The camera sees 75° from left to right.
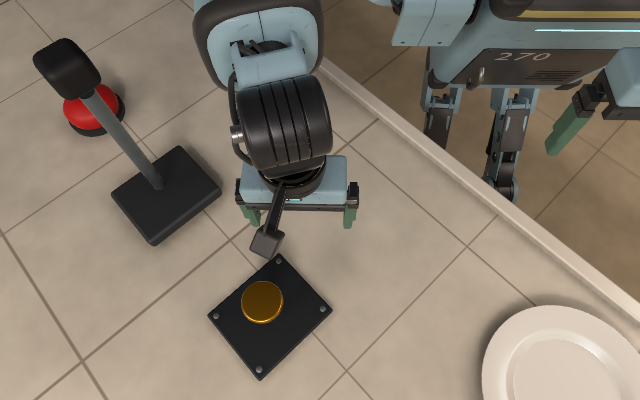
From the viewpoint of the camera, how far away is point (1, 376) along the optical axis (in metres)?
0.663

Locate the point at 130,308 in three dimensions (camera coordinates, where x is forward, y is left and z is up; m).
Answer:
(0.705, 0.321, -0.184)

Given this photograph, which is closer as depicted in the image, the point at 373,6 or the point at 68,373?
the point at 68,373

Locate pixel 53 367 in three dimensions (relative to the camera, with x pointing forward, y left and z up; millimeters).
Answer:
(667, 428, -269)

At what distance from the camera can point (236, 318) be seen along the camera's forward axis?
0.686m

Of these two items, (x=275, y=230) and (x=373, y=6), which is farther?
(x=373, y=6)

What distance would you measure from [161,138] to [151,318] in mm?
364

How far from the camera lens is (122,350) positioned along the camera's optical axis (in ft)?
2.218

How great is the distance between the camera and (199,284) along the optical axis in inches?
28.35

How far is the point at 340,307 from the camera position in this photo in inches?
27.44

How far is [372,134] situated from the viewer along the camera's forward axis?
84.6 centimetres

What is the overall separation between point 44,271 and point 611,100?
863 millimetres

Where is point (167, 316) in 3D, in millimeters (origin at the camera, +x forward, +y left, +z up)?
(698, 256, -195)

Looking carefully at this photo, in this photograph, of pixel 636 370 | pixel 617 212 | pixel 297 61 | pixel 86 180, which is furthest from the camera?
pixel 617 212

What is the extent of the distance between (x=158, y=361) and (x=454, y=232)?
54.6 centimetres

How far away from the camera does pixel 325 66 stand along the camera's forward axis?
908mm

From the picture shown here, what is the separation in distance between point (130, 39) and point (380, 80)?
1331mm

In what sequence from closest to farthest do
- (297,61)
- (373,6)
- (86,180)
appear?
(297,61) → (86,180) → (373,6)

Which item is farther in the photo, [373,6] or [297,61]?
[373,6]

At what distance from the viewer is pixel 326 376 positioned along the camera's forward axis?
65.1 cm

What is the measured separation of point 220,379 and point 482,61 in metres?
0.735

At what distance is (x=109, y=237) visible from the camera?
762 millimetres

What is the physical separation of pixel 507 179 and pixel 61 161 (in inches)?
45.26
